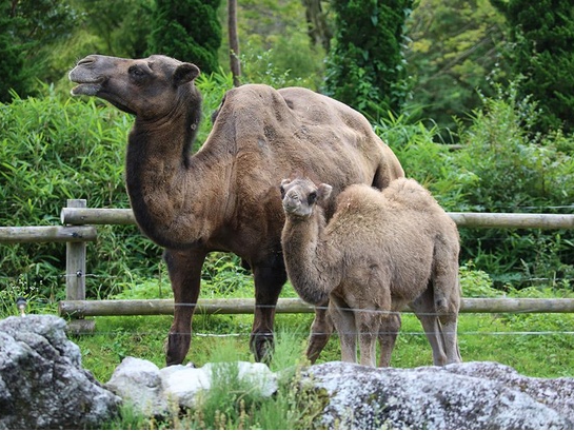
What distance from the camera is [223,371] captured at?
37.2 feet

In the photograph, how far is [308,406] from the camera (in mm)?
10936

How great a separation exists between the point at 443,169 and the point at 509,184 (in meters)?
0.93

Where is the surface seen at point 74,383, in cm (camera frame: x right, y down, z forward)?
(-118, 93, 1084)

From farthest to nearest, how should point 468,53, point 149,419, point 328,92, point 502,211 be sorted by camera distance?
1. point 468,53
2. point 328,92
3. point 502,211
4. point 149,419

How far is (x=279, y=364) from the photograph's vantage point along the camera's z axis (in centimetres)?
1186

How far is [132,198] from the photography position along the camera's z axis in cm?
1468

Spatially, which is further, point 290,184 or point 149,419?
point 290,184

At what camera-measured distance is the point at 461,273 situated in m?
23.3

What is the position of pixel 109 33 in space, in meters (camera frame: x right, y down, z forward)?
(-3.83, -3.92, 42.10)

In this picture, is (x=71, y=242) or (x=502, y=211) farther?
(x=502, y=211)

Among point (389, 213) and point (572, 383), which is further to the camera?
point (389, 213)

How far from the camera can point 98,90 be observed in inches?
574

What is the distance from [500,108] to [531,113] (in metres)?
5.51

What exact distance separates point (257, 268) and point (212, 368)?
4618 millimetres

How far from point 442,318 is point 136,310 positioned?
4437mm

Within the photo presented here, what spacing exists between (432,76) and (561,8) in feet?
58.6

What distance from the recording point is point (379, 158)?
18.8 metres

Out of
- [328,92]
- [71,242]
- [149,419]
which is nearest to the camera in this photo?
[149,419]

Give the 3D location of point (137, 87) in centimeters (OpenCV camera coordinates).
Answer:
(-114, -97, 1493)

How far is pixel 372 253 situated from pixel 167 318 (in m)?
6.27

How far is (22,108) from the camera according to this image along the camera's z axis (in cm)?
2587

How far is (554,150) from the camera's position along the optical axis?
2880 cm
